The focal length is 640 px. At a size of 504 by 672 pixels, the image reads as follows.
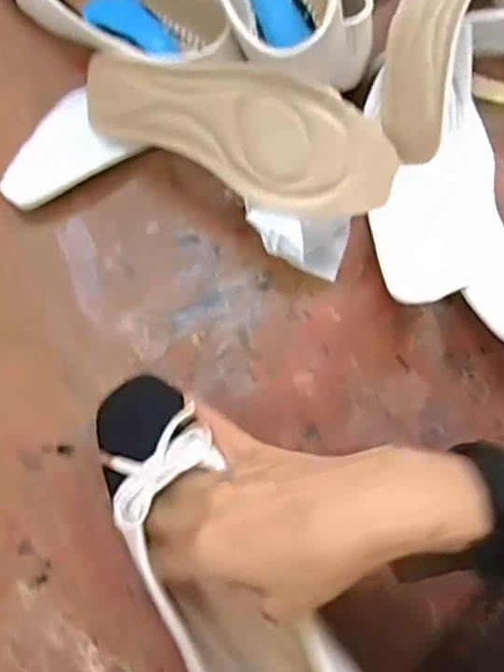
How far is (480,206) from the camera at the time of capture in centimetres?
46.2

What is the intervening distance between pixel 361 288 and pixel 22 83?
31.5cm

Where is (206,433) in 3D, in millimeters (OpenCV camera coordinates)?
(-26, 55, 366)

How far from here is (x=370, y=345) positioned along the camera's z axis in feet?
1.454

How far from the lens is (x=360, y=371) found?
1.436 ft

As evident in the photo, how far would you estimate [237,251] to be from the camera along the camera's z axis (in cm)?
46.1

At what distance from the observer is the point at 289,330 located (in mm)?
443

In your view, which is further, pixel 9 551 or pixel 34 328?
pixel 34 328

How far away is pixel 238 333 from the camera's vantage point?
1.447 feet

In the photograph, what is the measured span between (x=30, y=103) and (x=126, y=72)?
110mm

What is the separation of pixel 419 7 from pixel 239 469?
0.334 m

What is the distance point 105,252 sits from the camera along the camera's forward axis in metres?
0.457

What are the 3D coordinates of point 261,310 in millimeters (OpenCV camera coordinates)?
(7, -19, 446)

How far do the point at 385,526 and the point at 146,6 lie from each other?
0.445 meters

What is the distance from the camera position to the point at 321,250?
1.476 feet

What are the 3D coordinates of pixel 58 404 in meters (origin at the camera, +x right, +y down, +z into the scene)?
(-0.131, 0.045, 0.429)

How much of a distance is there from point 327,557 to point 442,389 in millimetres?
193

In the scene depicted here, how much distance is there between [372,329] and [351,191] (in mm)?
99

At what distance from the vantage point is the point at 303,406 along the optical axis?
43.0 cm
